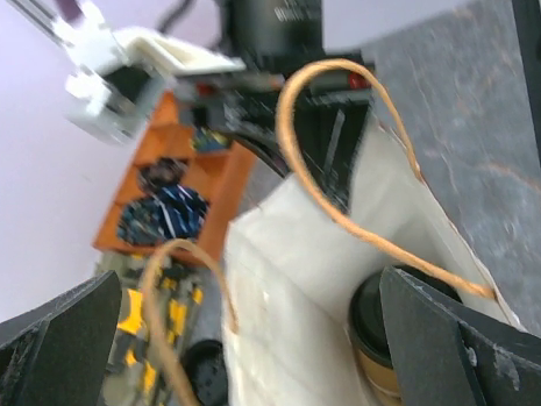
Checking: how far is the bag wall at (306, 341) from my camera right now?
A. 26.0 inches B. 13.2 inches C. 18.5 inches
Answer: B
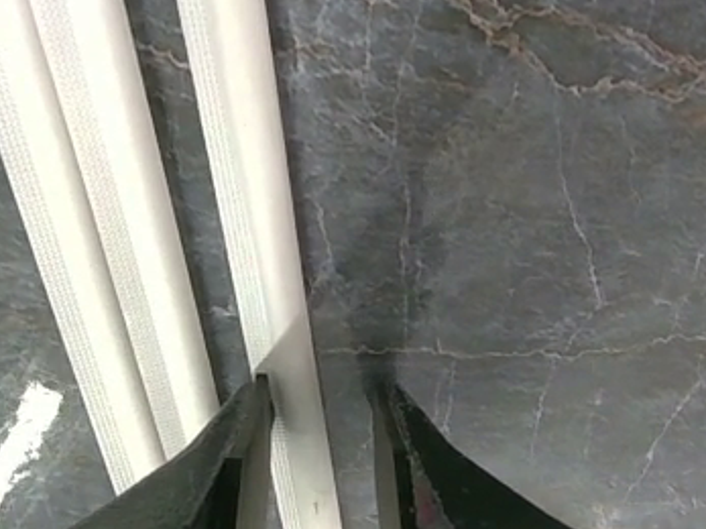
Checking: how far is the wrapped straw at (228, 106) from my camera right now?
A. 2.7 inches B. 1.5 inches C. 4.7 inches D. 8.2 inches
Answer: C
